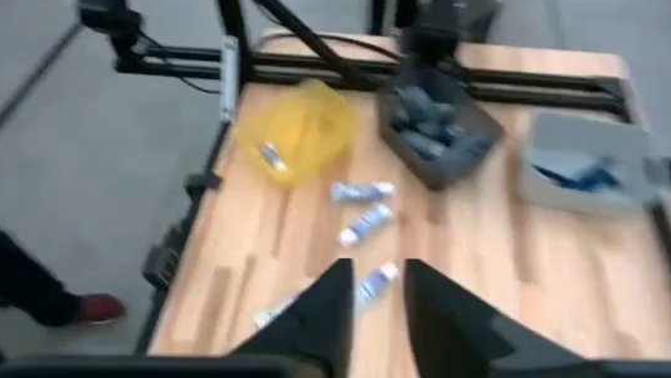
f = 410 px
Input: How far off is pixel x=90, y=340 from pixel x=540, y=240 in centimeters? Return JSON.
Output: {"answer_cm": 148.6}
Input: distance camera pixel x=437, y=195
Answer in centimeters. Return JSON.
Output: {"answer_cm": 68.1}
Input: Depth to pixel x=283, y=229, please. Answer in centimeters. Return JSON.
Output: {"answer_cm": 65.0}
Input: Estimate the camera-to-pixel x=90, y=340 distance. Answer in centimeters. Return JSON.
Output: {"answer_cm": 141.1}
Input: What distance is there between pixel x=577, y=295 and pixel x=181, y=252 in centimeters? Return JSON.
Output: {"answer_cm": 59.1}
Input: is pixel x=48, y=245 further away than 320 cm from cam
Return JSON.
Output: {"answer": false}
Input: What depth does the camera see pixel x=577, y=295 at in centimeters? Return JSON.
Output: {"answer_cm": 57.7}
